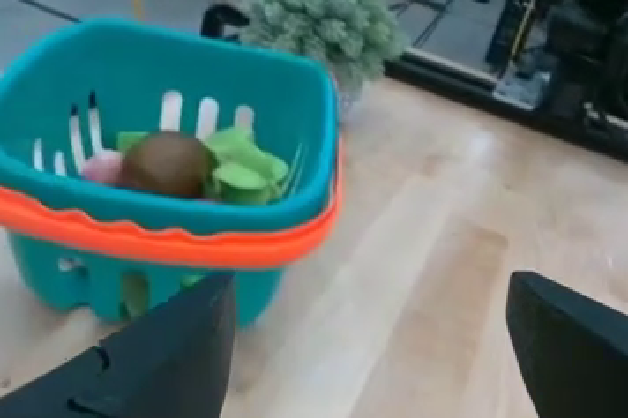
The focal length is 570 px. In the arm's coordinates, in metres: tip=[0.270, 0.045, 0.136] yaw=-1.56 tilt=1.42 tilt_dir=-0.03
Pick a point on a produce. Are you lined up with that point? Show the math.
Produce: at (180, 161)
Spot straight below the gripper: below the image
Error right in the image ≈ -0.079 m
Error up in the image ≈ 0.230 m
Image right, in the arm's axes = (cos(yaw), sin(yaw)) = (cos(-1.56), sin(-1.56)) = (0.011, -1.000)
Image up, in the arm's axes = (-sin(yaw), cos(yaw)) = (1.000, 0.011)
Move = error right * image right + error up * image up = -0.079 * (0.011, -1.000) + 0.230 * (1.000, 0.011) = (0.229, 0.082) m
Goal = tip + move = (0.270, 0.045) + (0.229, 0.082) = (0.499, 0.127) m
Distance to move = sqrt(0.229^2 + 0.082^2) = 0.243 m
Lined up (within 0.02 m)? 0.243 >= 0.02, so no
